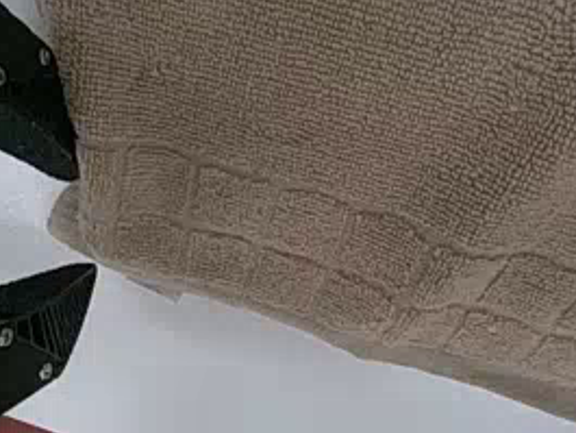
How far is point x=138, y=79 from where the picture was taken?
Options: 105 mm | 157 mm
157 mm
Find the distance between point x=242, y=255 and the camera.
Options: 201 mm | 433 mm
201 mm
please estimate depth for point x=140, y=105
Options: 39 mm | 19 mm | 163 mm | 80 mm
163 mm
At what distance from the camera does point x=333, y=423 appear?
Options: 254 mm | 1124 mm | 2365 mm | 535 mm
254 mm
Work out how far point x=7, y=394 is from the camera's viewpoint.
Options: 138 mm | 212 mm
138 mm
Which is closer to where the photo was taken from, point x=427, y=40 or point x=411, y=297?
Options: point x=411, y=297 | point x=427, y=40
point x=427, y=40
